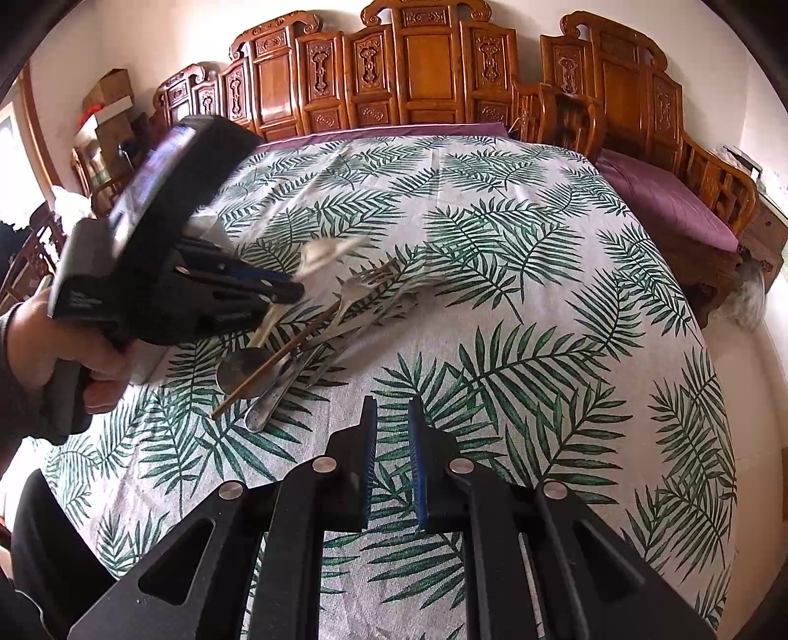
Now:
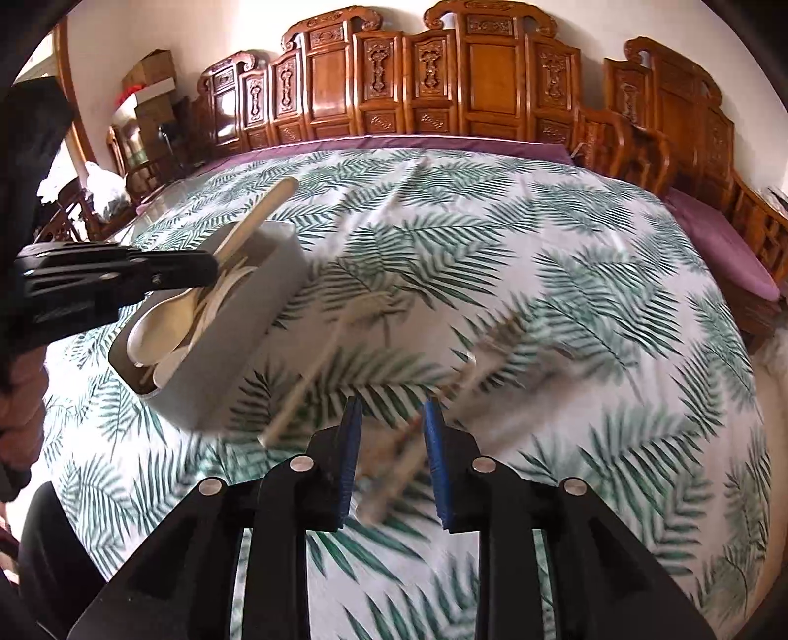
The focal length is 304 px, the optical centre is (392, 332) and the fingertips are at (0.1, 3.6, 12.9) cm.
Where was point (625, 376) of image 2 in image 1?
[503, 300]
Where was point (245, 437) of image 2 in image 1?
[178, 380]
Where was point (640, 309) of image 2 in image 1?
[532, 245]
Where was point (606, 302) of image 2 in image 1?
[491, 242]
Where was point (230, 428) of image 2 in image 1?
[168, 376]
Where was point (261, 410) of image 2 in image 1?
[190, 358]
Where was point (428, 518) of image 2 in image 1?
[299, 425]
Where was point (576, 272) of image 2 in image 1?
[466, 221]
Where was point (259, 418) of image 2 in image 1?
[188, 364]
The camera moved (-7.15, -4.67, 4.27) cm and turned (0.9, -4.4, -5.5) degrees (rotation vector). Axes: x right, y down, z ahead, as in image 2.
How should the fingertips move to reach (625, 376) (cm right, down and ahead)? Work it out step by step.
In image 1: (503, 300)
Lens distortion: too large to triangulate
Depth ~ 18.5 cm
Right of the camera ~ 18.3 cm
Down from the camera ~ 3.4 cm
Offset = (right, down, depth) - fingertips = (18.3, 3.4, 18.5) - (0.1, 3.6, 12.9) = (18.2, -0.2, 5.6) cm
Is that point where the fingertips would close? no
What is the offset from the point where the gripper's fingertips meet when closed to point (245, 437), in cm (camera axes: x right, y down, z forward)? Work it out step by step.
In image 1: (178, 380)
Lens distortion: too large to triangulate
Depth ~ 18.9 cm
Right of the camera ~ -10.5 cm
Down from the camera ~ 7.5 cm
Offset = (right, down, depth) - fingertips = (-10.5, 7.5, 18.9) - (0.1, 3.6, 12.9) = (-10.6, 3.9, 6.0) cm
Is that point where the fingertips would close? no
